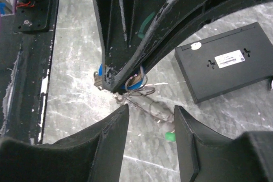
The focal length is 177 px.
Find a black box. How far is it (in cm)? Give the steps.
Pixel: (231, 60)
Endpoints: (184, 76), (272, 45)
Span in pixels = sqrt((272 - 184)^2 + (76 - 45)^2) = 93 px
Physical span: about 15.9 cm
Distance = focal length * physical span / span in pixels = 177 * 15.9 / 93 = 30.3 cm
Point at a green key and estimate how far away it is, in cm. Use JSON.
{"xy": [169, 136], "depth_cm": 28.0}
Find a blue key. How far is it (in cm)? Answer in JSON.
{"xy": [134, 85], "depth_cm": 12.4}
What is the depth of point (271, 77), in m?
0.303
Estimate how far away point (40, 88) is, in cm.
32.1
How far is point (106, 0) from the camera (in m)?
0.115
